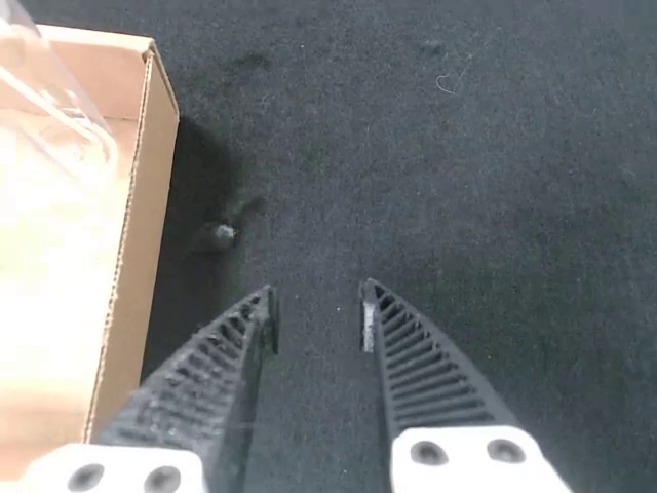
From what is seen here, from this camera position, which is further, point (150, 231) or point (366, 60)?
point (366, 60)

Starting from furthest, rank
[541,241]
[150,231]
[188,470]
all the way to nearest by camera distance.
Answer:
[541,241], [150,231], [188,470]

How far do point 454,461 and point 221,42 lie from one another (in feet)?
0.677

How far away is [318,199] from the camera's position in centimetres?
20.3

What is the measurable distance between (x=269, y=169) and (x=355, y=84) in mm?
59

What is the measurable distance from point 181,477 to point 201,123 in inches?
6.57

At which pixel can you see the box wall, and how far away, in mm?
[139, 205], 157 mm

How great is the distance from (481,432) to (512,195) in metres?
0.152

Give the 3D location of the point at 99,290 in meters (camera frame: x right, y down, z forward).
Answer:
(-0.089, 0.020, 0.187)

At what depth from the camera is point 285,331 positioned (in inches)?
7.41

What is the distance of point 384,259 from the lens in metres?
0.198

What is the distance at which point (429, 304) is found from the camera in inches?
7.64

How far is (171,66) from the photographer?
216 millimetres

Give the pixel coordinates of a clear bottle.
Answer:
[51, 114]

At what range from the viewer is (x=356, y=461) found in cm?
17.8

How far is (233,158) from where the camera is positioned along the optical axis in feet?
0.674

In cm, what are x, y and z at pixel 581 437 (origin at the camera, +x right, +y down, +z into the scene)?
(10.3, 7.8, 18.4)

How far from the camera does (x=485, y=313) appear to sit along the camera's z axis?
194mm

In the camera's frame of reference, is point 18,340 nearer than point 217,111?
Yes
